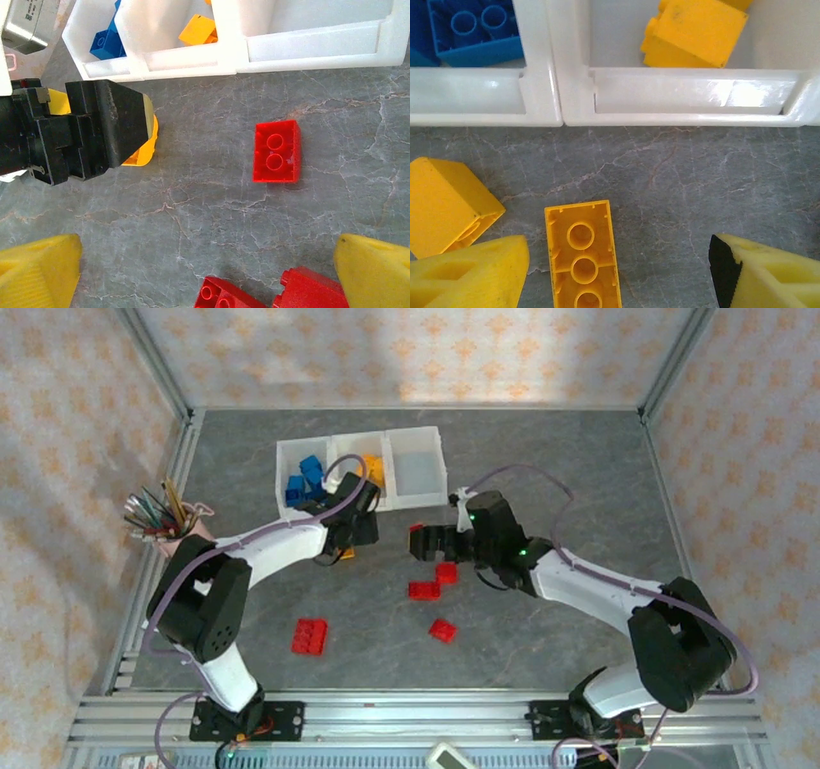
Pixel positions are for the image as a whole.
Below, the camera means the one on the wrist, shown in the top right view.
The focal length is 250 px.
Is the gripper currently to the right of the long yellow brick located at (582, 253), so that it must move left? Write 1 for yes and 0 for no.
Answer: 1
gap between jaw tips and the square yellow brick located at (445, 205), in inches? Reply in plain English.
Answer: Straight-line range from the fingertips to the square yellow brick located at (445, 205): 3in.
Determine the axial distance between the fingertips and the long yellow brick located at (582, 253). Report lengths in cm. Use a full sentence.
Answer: Only counting the approach direction, the long yellow brick located at (582, 253) is forward of the fingertip plane by 2cm.
